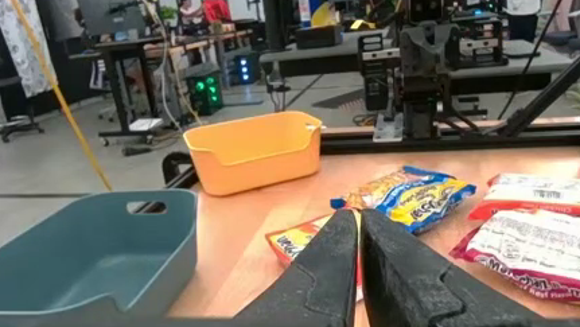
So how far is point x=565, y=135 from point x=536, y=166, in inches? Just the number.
4.4

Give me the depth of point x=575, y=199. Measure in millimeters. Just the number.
420

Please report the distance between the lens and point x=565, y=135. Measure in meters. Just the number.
0.660

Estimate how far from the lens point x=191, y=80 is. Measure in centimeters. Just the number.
510.4

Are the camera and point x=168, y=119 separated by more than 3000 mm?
Yes

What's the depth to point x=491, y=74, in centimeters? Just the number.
100.8

